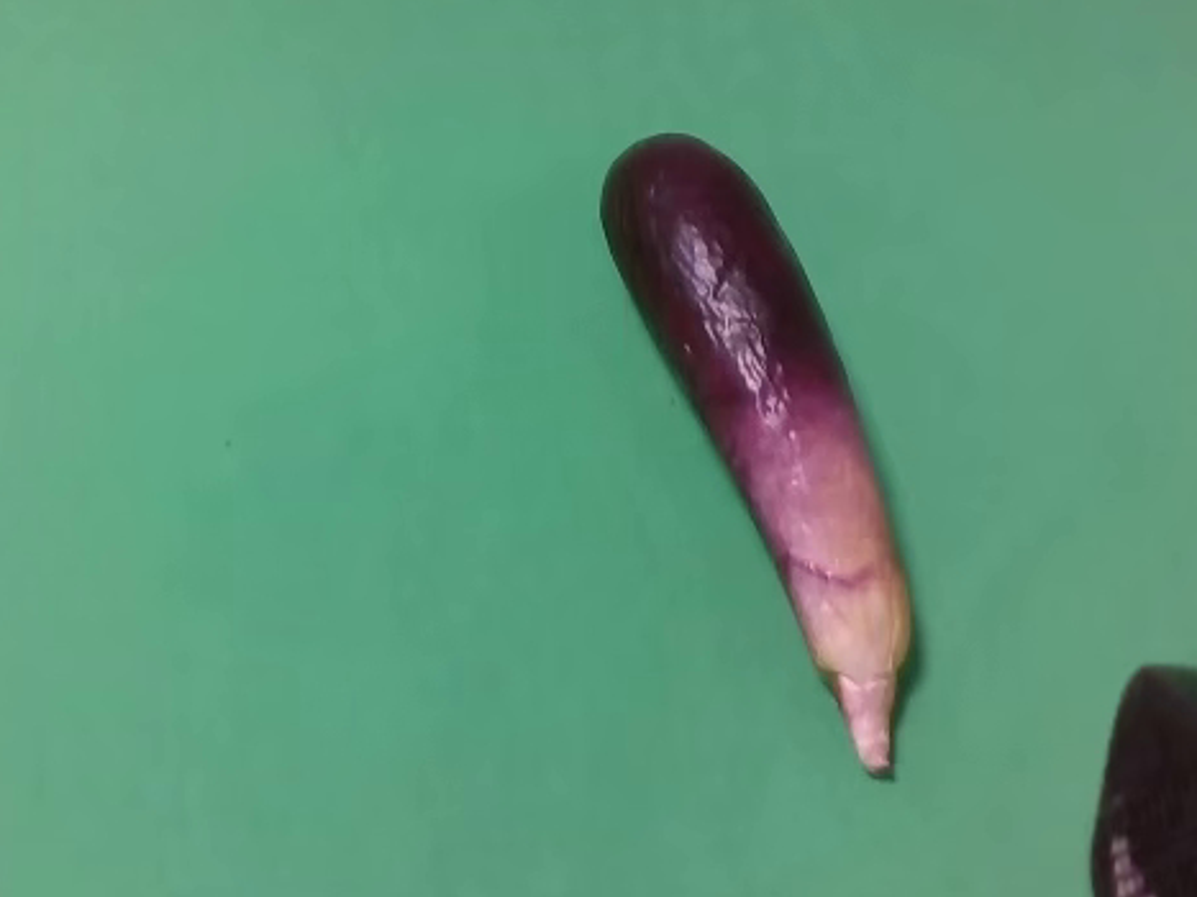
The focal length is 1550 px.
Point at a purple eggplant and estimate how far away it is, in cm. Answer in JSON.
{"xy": [711, 272], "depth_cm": 32.7}
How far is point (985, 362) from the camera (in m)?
0.368
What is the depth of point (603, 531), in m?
0.344
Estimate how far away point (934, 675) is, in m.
0.323
